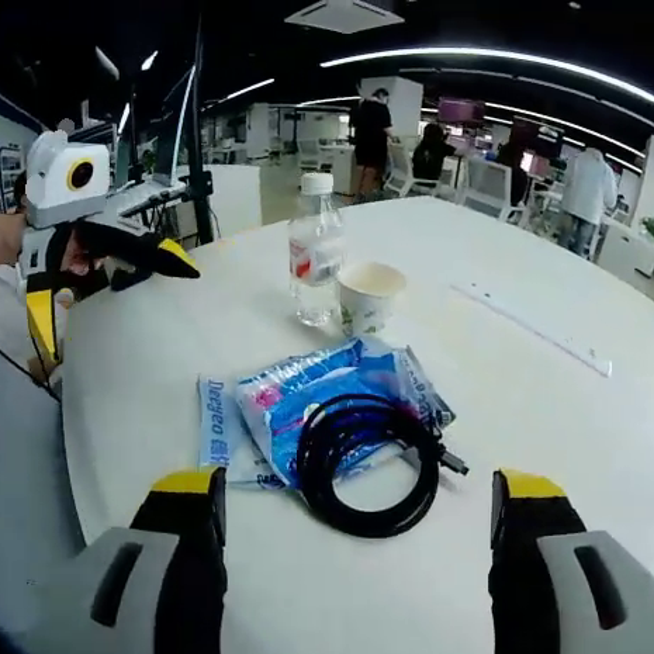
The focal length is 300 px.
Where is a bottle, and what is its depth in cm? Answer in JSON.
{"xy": [315, 231], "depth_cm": 28.2}
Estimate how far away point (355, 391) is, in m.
0.250
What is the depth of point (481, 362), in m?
0.323
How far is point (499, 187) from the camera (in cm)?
188.4
